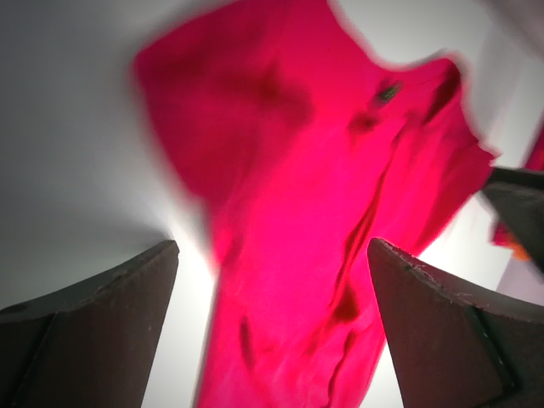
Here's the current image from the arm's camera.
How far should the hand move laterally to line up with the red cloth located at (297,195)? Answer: right: 15 millimeters
